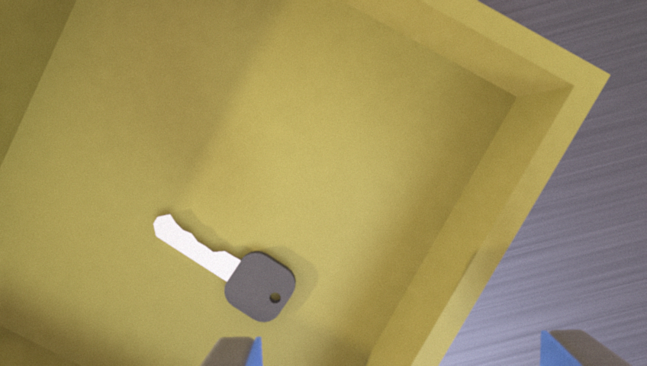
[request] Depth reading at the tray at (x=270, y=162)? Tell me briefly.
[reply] 159 mm from the camera.
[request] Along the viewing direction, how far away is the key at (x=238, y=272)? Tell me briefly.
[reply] Close to 160 mm.
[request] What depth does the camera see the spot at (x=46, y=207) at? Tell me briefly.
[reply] It's 162 mm away.
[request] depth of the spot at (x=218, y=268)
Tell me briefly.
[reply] Around 160 mm.
